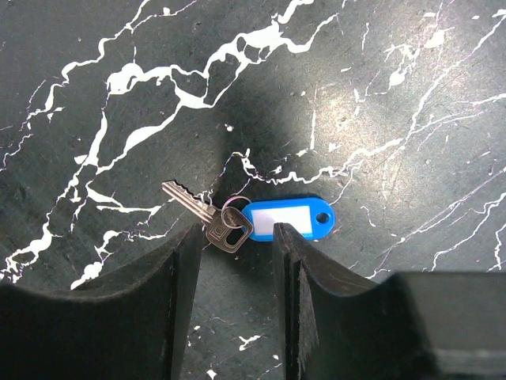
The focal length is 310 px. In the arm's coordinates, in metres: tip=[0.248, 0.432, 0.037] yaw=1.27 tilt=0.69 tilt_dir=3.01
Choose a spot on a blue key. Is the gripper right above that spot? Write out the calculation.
Blue key: pixel (311, 217)
Spot straight below the gripper: (241, 219)
Offset right in the picture ≈ 0.036 m
Offset up in the picture ≈ 0.004 m
Picture right, in the arm's axes = (cos(yaw), sin(yaw)) = (cos(1.27), sin(1.27)) = (0.296, 0.955)
Picture up, in the arm's axes = (-sin(yaw), cos(yaw)) = (-0.955, 0.296)
Move = offset right × picture right + offset up × picture up = 0.036 × (0.296, 0.955) + 0.004 × (-0.955, 0.296) = (0.007, 0.036) m
New position = tip + move = (0.248, 0.432) + (0.007, 0.036) = (0.255, 0.468) m
Length of the move = √(0.007² + 0.036²) = 0.037 m
Lined up (within 0.02 m)? 0.037 ≥ 0.02, so no
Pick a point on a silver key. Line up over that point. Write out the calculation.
Silver key: pixel (217, 231)
Spot straight below the gripper: (241, 219)
Offset right in the picture ≈ -0.013 m
Offset up in the picture ≈ -0.008 m
Picture right, in the arm's axes = (cos(yaw), sin(yaw)) = (cos(1.27), sin(1.27)) = (0.296, 0.955)
Picture up, in the arm's axes = (-sin(yaw), cos(yaw)) = (-0.955, 0.296)
Move = offset right × picture right + offset up × picture up = -0.013 × (0.296, 0.955) + (-0.008) × (-0.955, 0.296) = (0.004, -0.015) m
New position = tip + move = (0.248, 0.432) + (0.004, -0.015) = (0.252, 0.417) m
Length of the move = √(0.004² + (-0.015)²) = 0.016 m
Already lined up (within 0.02 m)? 0.016 < 0.02, so yes
